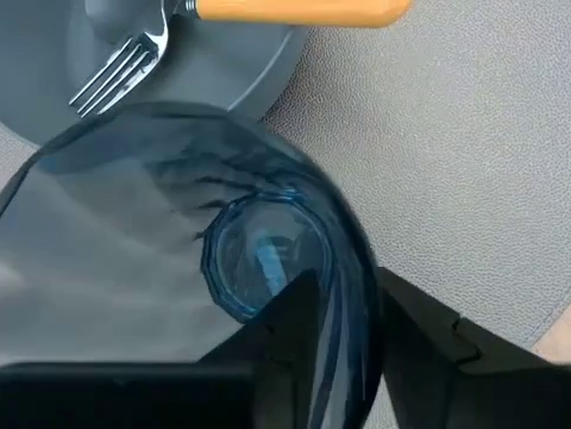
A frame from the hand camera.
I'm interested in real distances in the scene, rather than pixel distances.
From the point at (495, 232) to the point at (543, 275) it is 1.1 inches.
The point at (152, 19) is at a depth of 7.6 inches.
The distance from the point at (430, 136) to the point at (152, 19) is 5.8 inches.
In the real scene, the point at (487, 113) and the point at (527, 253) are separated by 2.6 inches, point to point.
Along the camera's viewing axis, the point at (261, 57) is 7.4 inches out.
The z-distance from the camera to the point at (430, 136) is 7.0 inches.
